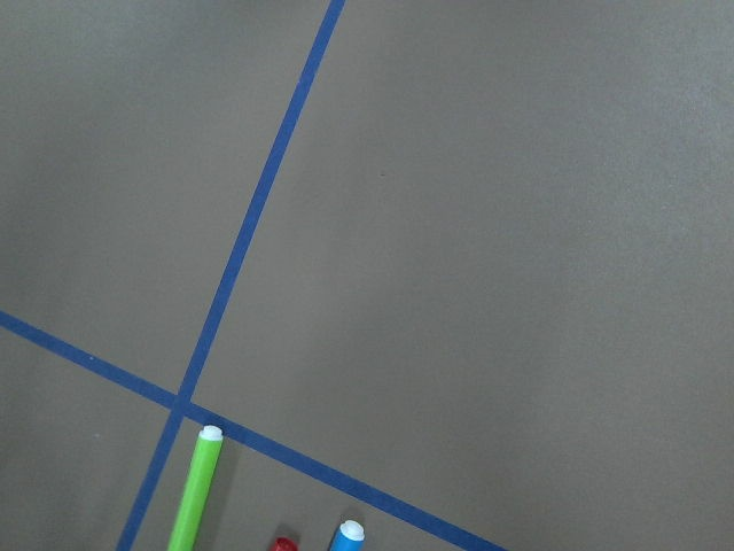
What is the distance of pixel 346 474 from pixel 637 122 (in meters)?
0.27

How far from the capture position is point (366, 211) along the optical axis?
1.110 feet

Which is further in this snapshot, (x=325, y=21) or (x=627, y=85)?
(x=325, y=21)

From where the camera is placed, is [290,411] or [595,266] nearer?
[595,266]

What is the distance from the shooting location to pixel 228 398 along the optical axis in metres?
0.34

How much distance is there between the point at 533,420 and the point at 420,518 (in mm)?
87

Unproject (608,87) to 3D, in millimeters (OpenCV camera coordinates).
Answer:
(145, -112, 319)

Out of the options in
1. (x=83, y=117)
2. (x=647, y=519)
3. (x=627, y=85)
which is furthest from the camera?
(x=83, y=117)

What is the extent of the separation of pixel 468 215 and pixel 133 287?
0.759 ft

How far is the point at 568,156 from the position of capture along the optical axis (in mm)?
318

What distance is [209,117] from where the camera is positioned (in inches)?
14.61

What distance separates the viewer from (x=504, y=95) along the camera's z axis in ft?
1.09

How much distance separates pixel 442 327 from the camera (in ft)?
1.05

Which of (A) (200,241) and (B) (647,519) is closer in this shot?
(B) (647,519)

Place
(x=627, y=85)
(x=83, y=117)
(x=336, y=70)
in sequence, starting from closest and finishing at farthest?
(x=627, y=85)
(x=336, y=70)
(x=83, y=117)

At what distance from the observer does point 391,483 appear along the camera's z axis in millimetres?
312

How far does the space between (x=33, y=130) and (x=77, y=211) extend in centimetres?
8.0

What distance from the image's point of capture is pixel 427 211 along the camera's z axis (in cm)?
33.0

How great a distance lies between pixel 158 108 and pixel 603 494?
379 millimetres

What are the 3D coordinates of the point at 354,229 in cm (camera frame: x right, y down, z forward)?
(-0.8, -2.8, 33.8)

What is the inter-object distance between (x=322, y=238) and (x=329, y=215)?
16 millimetres

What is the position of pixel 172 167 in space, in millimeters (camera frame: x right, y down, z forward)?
(-137, -75, 372)

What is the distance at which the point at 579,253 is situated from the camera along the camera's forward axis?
1.014 feet
